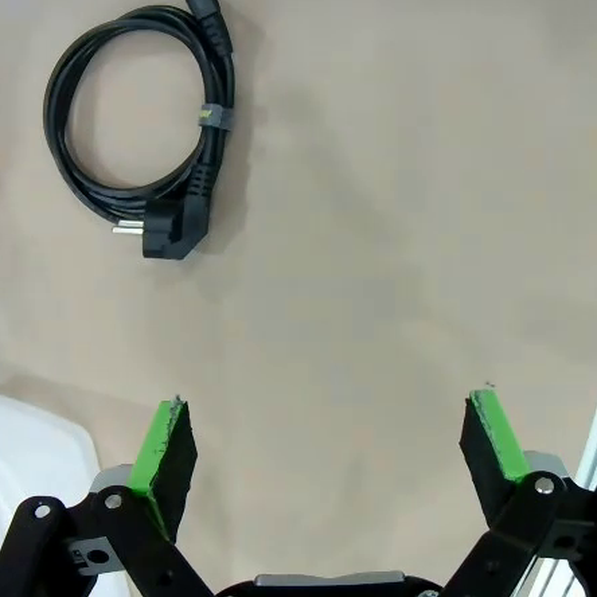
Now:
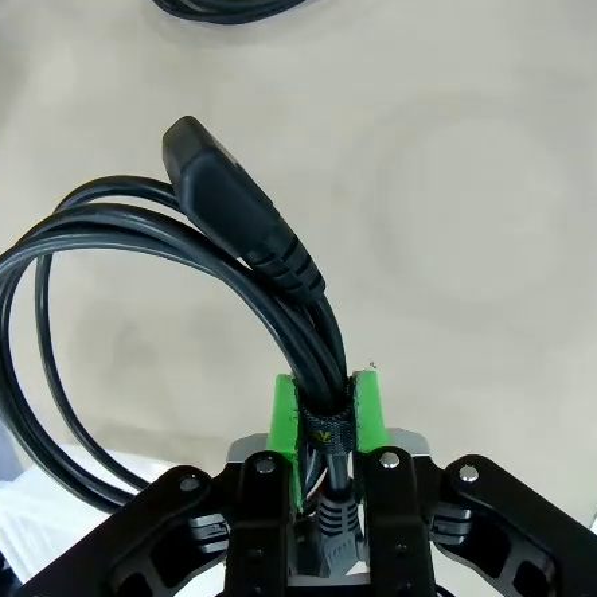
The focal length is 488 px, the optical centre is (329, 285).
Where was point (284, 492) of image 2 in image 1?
on the gripper
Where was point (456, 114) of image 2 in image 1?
[358, 39]
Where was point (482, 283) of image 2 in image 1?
[384, 222]
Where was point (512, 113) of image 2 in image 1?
[419, 36]
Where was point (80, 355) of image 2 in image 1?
[2, 290]
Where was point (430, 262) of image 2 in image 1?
[326, 195]
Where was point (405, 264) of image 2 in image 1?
[298, 195]
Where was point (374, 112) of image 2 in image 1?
[277, 39]
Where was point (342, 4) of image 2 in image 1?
out of view
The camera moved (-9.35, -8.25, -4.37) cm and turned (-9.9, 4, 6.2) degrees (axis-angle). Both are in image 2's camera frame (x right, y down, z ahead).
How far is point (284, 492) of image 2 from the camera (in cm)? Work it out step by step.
Same point in image 1: it moves with the camera, so can't triangulate
Estimated depth ≈ 9.6 cm
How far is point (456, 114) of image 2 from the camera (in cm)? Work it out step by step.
Same point in image 1: (358, 39)
Lens distortion: too large to triangulate
Estimated depth ≈ 27.2 cm
